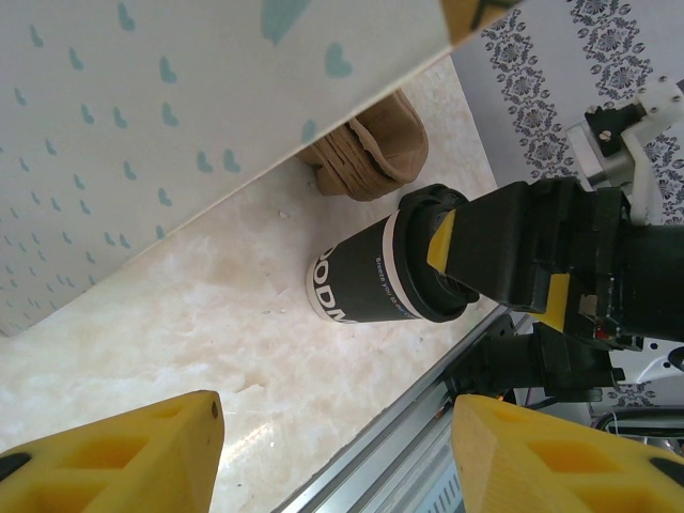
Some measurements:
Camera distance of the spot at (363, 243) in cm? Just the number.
29.9

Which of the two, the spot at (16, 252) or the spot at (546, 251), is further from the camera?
spot at (546, 251)

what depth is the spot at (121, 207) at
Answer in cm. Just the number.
8.5

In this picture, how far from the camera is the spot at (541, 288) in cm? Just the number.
19.2

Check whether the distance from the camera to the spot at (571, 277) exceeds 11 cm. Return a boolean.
true

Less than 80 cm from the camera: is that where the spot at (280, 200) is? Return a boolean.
true

